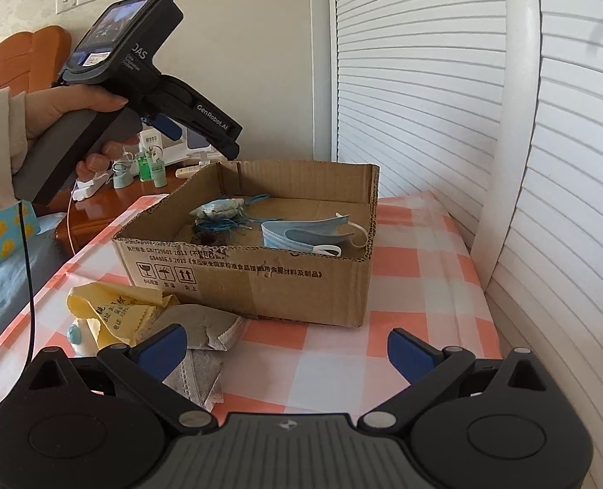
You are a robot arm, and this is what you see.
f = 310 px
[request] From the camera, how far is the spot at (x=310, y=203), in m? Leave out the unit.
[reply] 0.469
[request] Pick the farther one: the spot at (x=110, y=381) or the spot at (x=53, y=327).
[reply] spot at (x=53, y=327)
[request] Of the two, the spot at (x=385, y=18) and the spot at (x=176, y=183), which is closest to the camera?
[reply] spot at (x=385, y=18)
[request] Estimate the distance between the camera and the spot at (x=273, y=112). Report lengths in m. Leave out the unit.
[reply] 0.982
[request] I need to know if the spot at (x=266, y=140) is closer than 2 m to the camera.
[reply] Yep.
